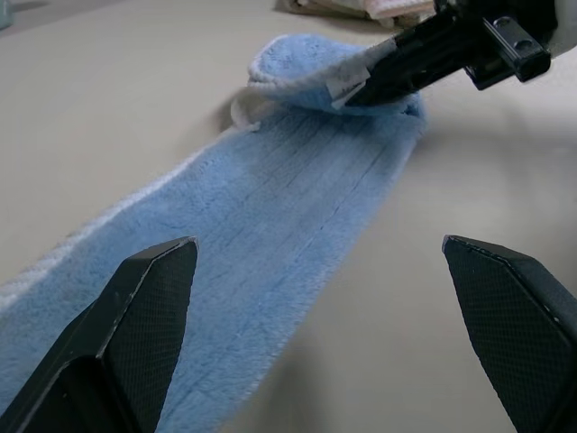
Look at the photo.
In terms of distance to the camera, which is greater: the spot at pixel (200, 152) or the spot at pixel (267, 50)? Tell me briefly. The spot at pixel (267, 50).
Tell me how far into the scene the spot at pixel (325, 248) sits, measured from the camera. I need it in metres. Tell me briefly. Close to 0.171 m.
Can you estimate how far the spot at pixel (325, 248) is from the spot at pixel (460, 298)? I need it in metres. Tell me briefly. Just about 0.082 m.
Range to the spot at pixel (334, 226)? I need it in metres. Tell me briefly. Its depth is about 0.182 m.
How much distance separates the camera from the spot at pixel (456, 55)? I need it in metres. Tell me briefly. About 0.197 m.
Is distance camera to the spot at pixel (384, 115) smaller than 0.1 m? No
